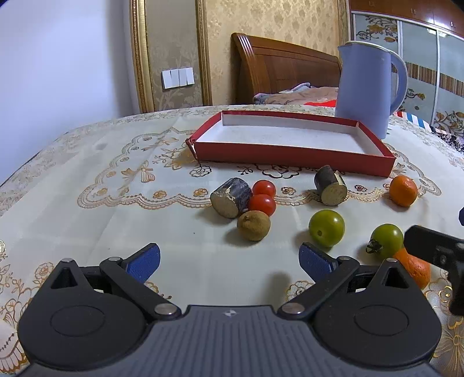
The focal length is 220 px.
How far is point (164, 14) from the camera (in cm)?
73.2
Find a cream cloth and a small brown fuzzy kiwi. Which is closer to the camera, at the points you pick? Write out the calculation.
Cream cloth: at (112, 187), depth ≈ 28.7 cm
Small brown fuzzy kiwi: at (253, 224), depth ≈ 19.0 cm
Comparison: 19.0 < 28.7
Closer to the camera: small brown fuzzy kiwi
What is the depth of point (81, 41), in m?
0.597
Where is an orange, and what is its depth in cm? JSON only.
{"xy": [403, 189], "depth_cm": 21.4}
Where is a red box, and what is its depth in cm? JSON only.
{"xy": [266, 138], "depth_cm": 40.9}
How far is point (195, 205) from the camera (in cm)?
24.7
